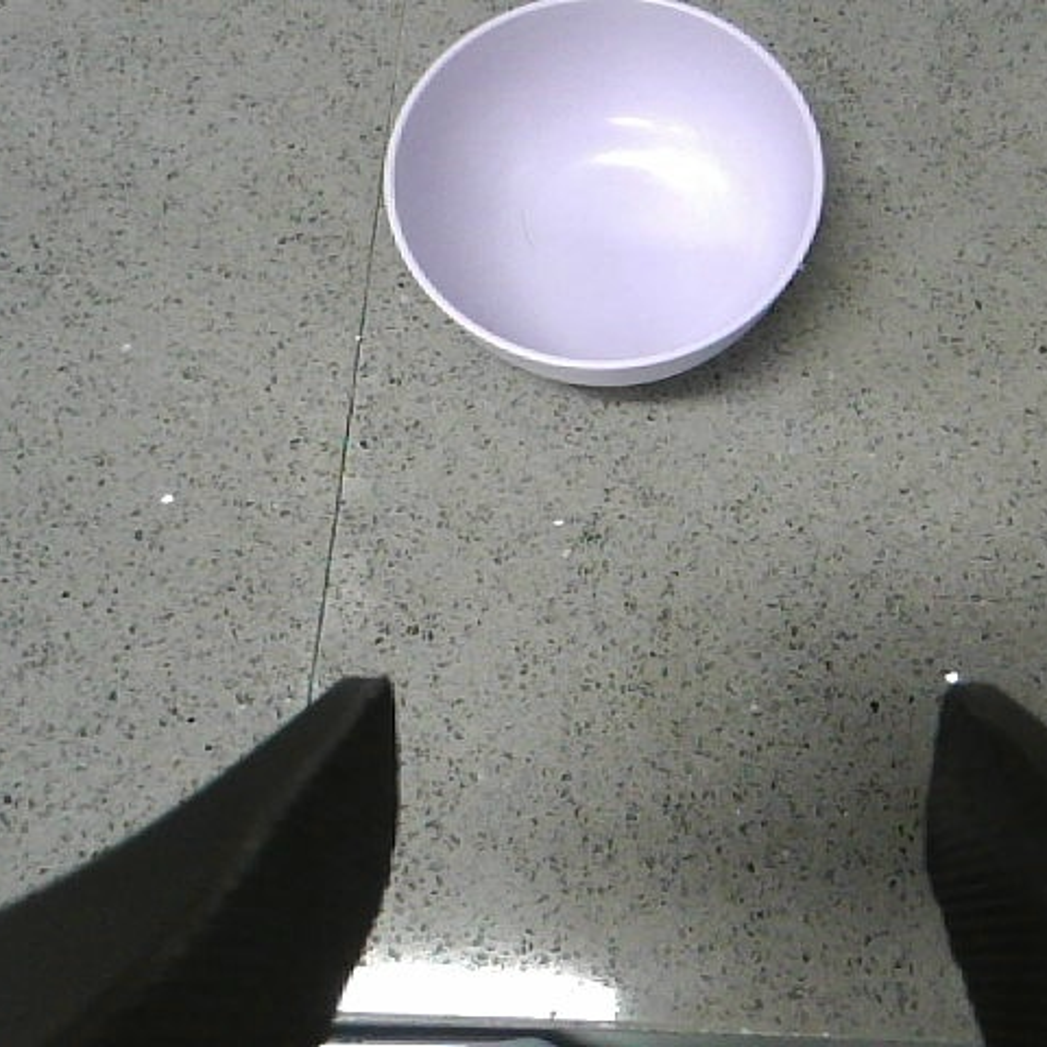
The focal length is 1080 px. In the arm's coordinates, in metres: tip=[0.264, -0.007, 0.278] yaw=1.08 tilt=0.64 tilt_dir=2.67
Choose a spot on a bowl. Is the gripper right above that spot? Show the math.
Bowl: pixel (603, 175)
Spot straight below the gripper: (671, 777)
Offset right in the picture ≈ -0.026 m
Offset up in the picture ≈ 0.204 m
Picture right, in the arm's axes = (cos(yaw), sin(yaw)) = (cos(1.08), sin(1.08)) = (0.471, 0.882)
Picture up, in the arm's axes = (-sin(yaw), cos(yaw)) = (-0.882, 0.471)
Move = offset right * picture right + offset up * picture up = -0.026 * (0.471, 0.882) + 0.204 * (-0.882, 0.471) = (-0.192, 0.073) m
Goal = tip + move = (0.264, -0.007) + (-0.192, 0.073) = (0.072, 0.066) m
Length of the move = sqrt((-0.192)^2 + 0.073^2) = 0.205 m
Lined up (within 0.02 m)? 0.205 >= 0.02, so no
